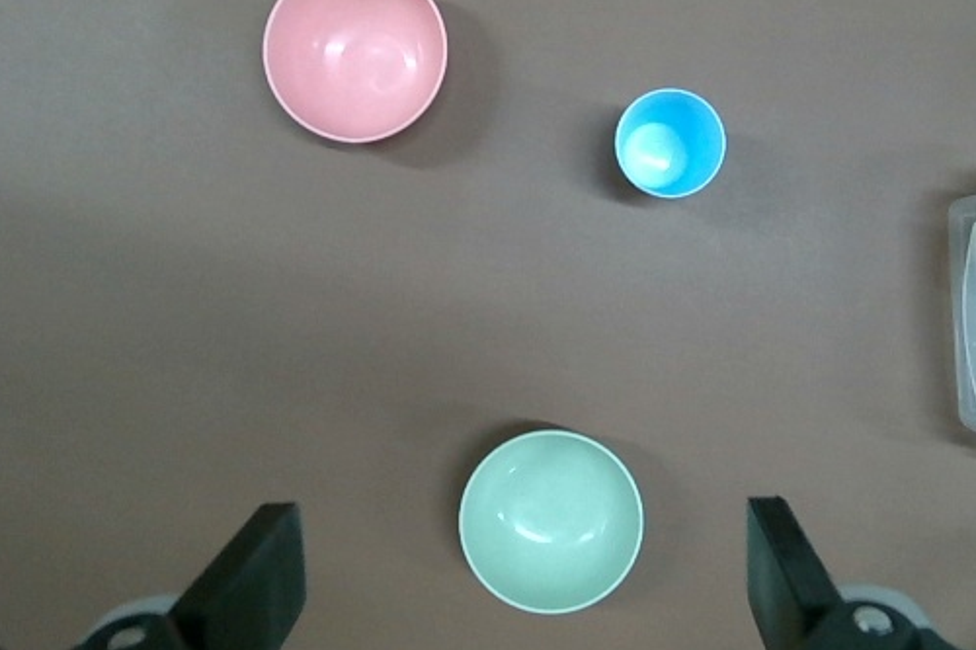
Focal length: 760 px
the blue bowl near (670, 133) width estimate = 8.2 cm
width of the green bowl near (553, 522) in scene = 14.0 cm
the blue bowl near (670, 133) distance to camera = 59.2 cm
